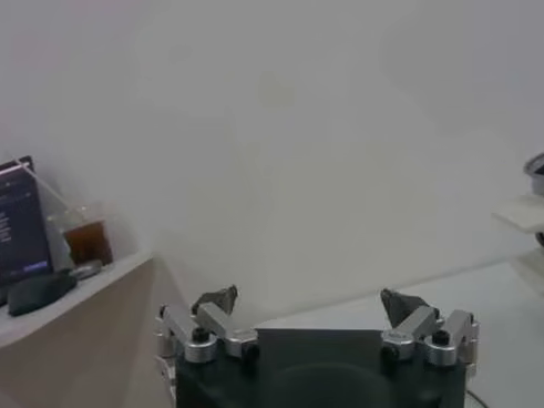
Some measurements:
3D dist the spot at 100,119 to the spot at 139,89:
10 cm
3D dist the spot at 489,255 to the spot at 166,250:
63 cm
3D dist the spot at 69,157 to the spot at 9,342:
42 cm
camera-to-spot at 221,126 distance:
70 cm
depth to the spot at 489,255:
66 cm
